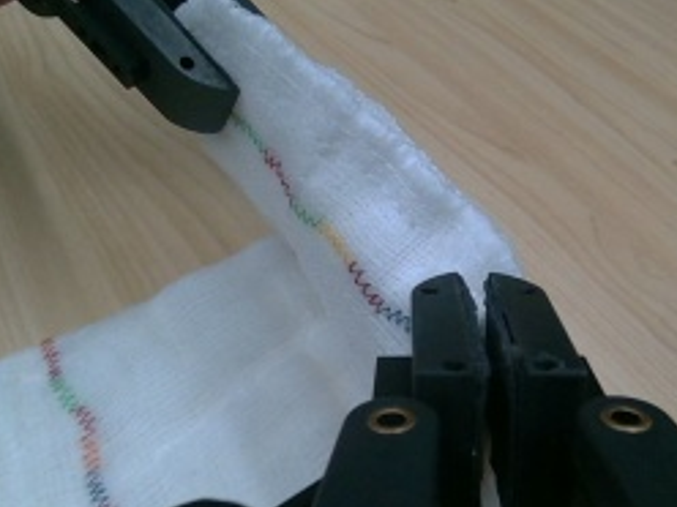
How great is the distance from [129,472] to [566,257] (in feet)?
0.564

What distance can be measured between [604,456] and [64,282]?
0.711ft

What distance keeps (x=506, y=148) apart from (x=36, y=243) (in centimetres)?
20.0

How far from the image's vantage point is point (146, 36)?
135 millimetres

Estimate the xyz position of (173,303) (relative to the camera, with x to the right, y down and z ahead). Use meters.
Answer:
(-0.058, 0.018, 0.223)

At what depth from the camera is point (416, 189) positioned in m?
0.104

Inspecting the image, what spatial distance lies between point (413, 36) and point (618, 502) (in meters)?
0.321

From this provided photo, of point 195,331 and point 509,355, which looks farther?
point 195,331

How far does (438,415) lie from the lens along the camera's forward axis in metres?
0.071

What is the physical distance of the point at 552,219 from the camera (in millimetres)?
243

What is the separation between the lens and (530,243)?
23.5cm

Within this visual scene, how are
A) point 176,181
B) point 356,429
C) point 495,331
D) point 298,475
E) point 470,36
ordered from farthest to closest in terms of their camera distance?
point 470,36 > point 176,181 > point 298,475 > point 495,331 > point 356,429

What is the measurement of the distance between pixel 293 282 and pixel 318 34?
0.177m

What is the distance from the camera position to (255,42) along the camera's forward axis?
136 millimetres

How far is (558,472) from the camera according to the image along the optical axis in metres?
0.069

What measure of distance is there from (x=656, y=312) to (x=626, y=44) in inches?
7.63

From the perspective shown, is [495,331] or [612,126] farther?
[612,126]

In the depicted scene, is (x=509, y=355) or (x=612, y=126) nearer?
(x=509, y=355)

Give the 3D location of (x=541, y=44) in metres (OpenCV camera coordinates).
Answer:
(0.117, -0.120, 0.331)

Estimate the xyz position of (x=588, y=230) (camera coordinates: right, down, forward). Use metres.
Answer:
(0.105, -0.010, 0.239)

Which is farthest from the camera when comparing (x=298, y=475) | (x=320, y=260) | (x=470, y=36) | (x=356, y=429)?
(x=470, y=36)

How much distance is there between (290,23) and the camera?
0.348 m

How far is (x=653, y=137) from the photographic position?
0.276 metres
